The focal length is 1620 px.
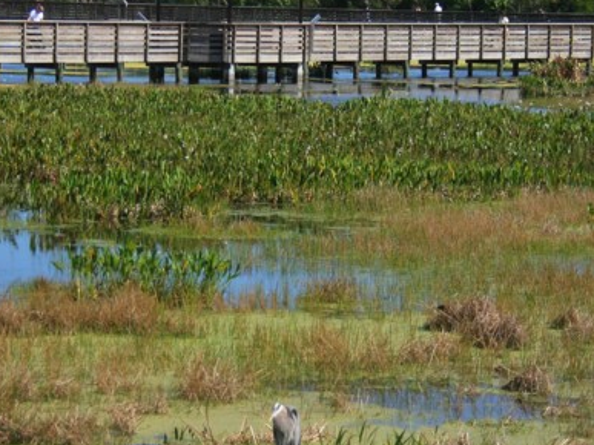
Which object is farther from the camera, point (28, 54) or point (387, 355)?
point (28, 54)

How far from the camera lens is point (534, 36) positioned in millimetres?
63997

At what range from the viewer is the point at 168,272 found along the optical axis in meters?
15.7

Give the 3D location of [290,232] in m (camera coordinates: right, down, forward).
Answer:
(-0.08, 0.13, 20.39)

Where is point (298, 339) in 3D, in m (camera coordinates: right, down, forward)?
(0.01, 1.00, 13.80)

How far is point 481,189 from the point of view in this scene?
24198mm

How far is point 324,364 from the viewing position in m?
13.0

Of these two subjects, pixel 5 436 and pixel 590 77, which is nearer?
pixel 5 436

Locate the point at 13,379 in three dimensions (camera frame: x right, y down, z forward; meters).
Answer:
(-2.08, 1.15, 11.83)

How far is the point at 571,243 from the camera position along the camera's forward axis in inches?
762

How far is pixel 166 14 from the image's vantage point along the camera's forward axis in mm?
69838

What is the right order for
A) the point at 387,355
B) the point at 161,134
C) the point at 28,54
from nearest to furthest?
1. the point at 387,355
2. the point at 161,134
3. the point at 28,54

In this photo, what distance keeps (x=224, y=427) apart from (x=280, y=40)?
44.5 m

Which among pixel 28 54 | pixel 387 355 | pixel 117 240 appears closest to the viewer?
pixel 387 355

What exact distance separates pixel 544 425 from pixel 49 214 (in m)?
11.3

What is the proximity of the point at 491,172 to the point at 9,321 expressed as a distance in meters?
12.2

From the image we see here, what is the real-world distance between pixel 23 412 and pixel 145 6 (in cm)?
6053

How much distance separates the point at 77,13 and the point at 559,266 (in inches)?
2126

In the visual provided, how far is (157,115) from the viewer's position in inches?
1308

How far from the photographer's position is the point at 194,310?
15.0 m

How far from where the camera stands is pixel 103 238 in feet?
64.9

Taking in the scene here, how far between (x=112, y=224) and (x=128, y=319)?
21.5 feet

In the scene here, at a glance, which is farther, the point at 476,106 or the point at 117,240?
the point at 476,106
